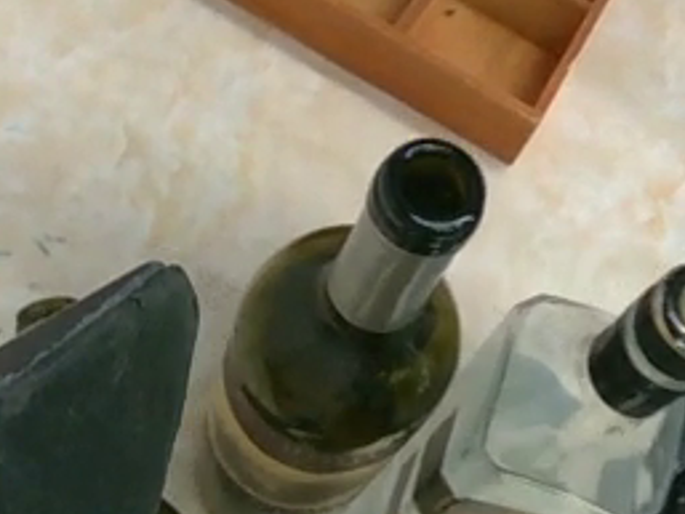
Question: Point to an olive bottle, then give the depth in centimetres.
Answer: <345, 352>, 36 centimetres

